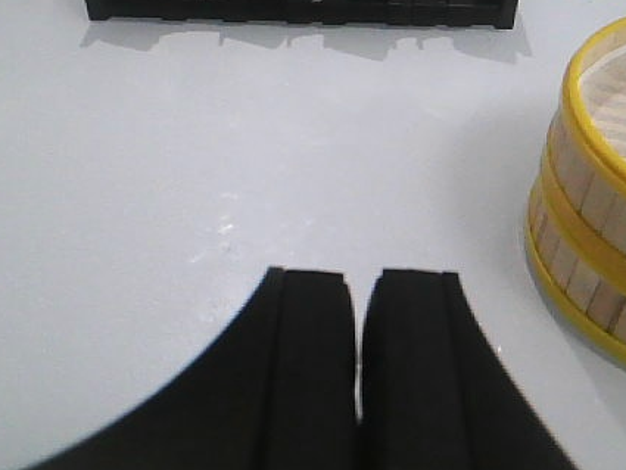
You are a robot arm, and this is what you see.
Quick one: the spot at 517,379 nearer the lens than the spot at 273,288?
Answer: nope
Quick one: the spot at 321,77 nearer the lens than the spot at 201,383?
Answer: nope
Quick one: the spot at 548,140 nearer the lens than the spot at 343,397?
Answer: nope
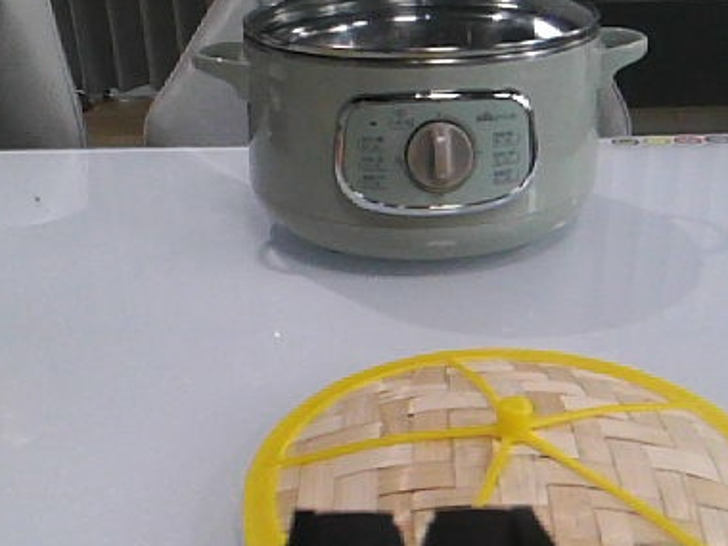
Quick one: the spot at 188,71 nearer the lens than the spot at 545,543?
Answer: nope
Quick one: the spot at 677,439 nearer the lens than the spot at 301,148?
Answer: yep
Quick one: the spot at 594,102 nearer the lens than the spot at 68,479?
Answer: nope
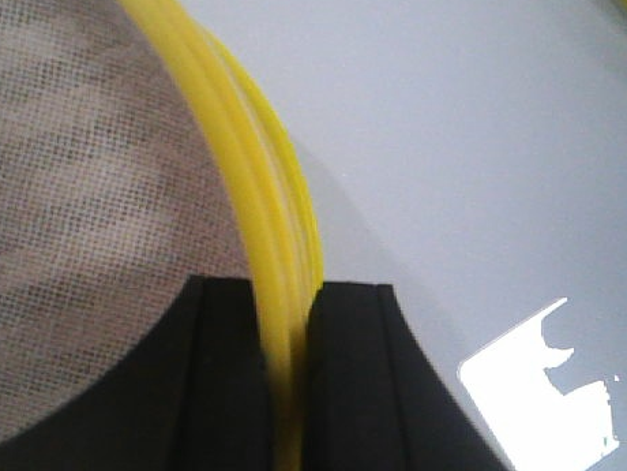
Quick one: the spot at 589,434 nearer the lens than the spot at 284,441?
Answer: nope
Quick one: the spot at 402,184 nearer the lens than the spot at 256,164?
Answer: nope
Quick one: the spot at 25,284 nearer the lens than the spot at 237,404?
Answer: nope
